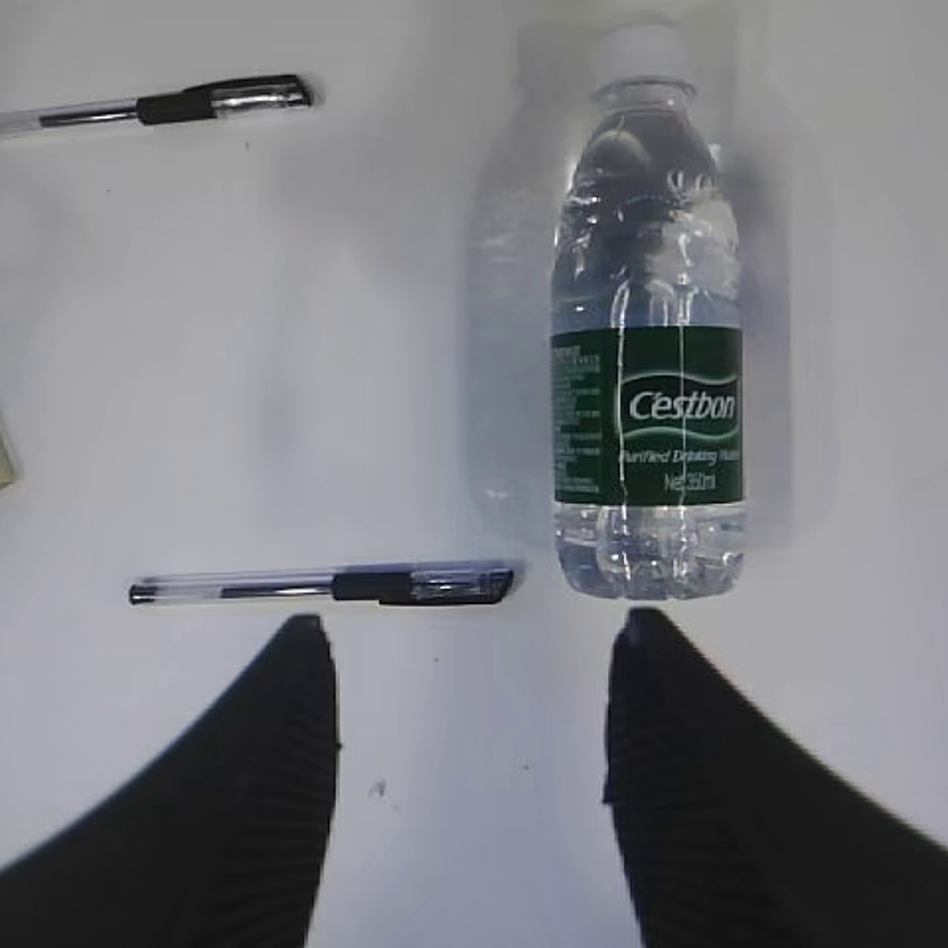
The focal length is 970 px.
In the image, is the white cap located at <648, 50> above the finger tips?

yes

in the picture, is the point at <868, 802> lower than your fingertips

yes

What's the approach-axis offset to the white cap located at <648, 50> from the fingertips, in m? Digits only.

0.219

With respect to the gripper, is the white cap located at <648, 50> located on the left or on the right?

right

